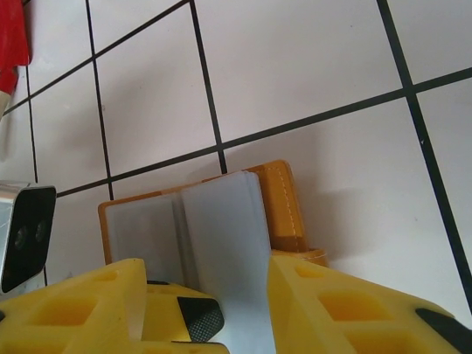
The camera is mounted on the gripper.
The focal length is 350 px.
Query: left/right + up/down from the tool axis to the red spatula seen at (11, 52)
(in m)
Result: To center the red spatula seen at (11, 52) on the tool axis, the gripper moves 0.189 m to the left and 0.005 m up.
Query: What's the approach-axis offset to the red spatula seen at (11, 52) from the fingertips? (in m)
Result: Ignoring sideways offset, the red spatula seen at (11, 52) is ahead of the fingertips along the tool axis by 0.278 m.
